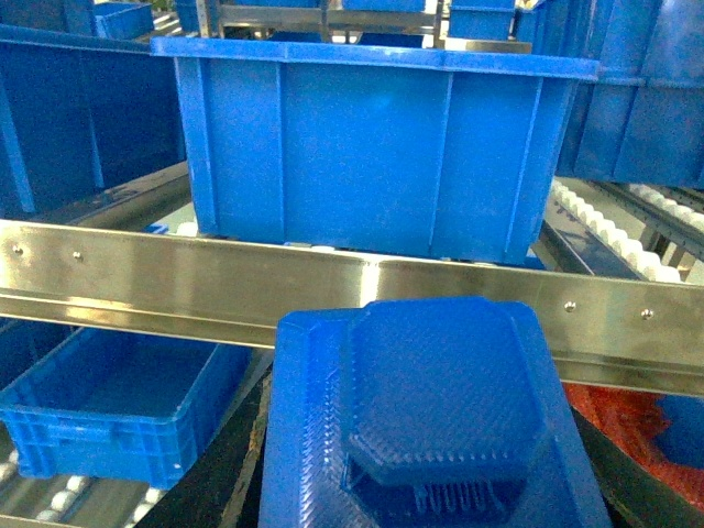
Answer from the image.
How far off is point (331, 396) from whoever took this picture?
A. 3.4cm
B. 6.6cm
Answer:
B.
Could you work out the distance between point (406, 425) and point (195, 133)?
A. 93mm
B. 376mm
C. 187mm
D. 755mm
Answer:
B.
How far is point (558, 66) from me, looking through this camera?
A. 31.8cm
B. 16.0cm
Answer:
A.
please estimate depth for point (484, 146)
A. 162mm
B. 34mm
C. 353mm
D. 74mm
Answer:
C.
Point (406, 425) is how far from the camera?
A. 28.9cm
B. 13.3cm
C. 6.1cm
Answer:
C.
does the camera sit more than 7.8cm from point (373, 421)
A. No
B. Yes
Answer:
A.
